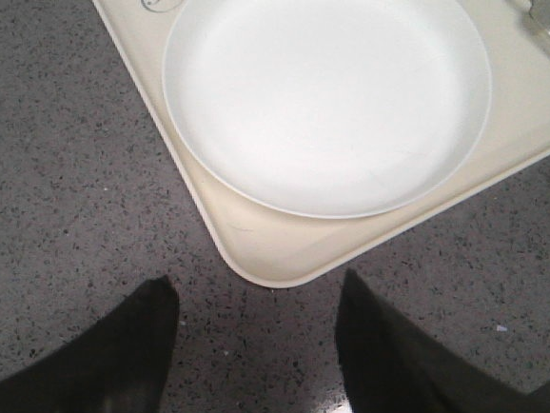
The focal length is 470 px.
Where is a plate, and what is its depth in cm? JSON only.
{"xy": [331, 109], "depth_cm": 27.7}
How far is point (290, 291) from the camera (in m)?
0.24
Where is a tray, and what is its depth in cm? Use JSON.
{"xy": [277, 249], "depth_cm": 24.6}
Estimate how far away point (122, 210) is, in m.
0.26
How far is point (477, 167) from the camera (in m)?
0.26
